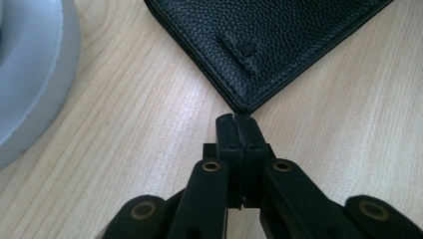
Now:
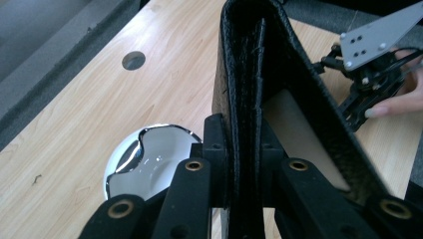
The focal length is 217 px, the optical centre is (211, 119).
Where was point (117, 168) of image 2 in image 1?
out of view
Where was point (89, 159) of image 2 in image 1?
out of view
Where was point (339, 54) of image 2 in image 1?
out of view
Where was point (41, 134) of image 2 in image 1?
out of view
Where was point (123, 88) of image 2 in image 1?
out of view
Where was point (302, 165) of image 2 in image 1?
on the gripper
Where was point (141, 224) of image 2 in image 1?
on the gripper
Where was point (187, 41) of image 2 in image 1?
out of view
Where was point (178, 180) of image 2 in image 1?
on the gripper
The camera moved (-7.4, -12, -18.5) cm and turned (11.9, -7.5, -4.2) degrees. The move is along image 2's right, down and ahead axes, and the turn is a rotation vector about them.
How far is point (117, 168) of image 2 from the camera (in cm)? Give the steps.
Same point in image 1: out of view, so can't triangulate
Depth ≈ 23.4 cm
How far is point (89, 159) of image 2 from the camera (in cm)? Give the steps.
Same point in image 1: out of view, so can't triangulate
Depth ≈ 36.4 cm
